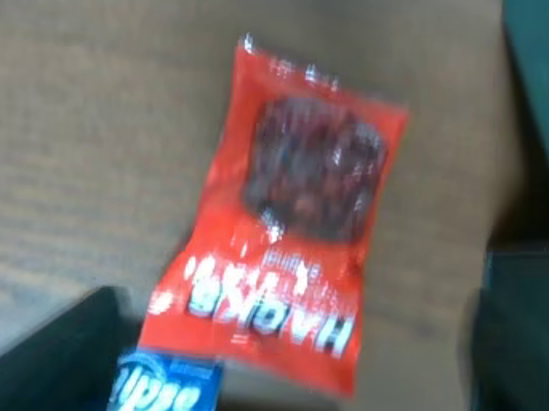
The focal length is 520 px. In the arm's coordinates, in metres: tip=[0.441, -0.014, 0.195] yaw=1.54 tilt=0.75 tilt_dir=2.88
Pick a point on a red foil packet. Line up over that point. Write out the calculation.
Red foil packet: pixel (258, 295)
Going straight down, the gripper lands at: (217, 287)
Error right in the image ≈ 0.021 m
Error up in the image ≈ -0.003 m
Image right, in the arm's axes = (cos(yaw), sin(yaw)) = (cos(1.54), sin(1.54)) = (0.031, 1.000)
Image up, in the arm's axes = (-sin(yaw), cos(yaw)) = (-1.000, 0.031)
Move = error right · image right + error up · image up = 0.021 · (0.031, 1.000) + (-0.003) · (-1.000, 0.031) = (0.004, 0.021) m
Goal = tip + move = (0.441, -0.014) + (0.004, 0.021) = (0.445, 0.007) m
Length of the move = √(0.004² + 0.021²) = 0.021 m
Lined up before moving (within 0.02 m)? 0.021 ≥ 0.02, so no
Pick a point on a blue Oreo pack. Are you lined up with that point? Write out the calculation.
Blue Oreo pack: pixel (168, 384)
Going straight down, the gripper lands at: (217, 287)
Error right in the image ≈ -0.021 m
Error up in the image ≈ -0.046 m
Image right, in the arm's axes = (cos(yaw), sin(yaw)) = (cos(1.54), sin(1.54)) = (0.031, 1.000)
Image up, in the arm's axes = (-sin(yaw), cos(yaw)) = (-1.000, 0.031)
Move = error right · image right + error up · image up = -0.021 · (0.031, 1.000) + (-0.046) · (-1.000, 0.031) = (0.045, -0.022) m
Goal = tip + move = (0.441, -0.014) + (0.045, -0.022) = (0.486, -0.036) m
Length of the move = √(0.045² + (-0.022)²) = 0.050 m
Lined up (within 0.02 m)? 0.050 ≥ 0.02, so no
